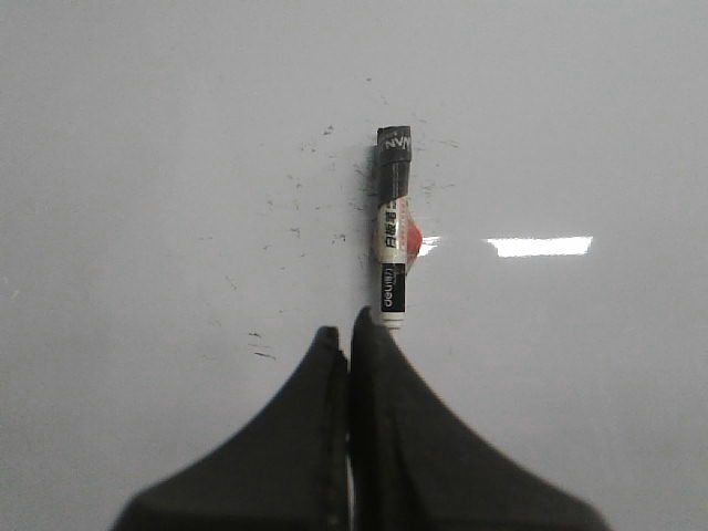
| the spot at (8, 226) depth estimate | 34 cm. |
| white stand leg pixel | Not visible. |
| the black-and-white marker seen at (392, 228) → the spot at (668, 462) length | 21 cm. |
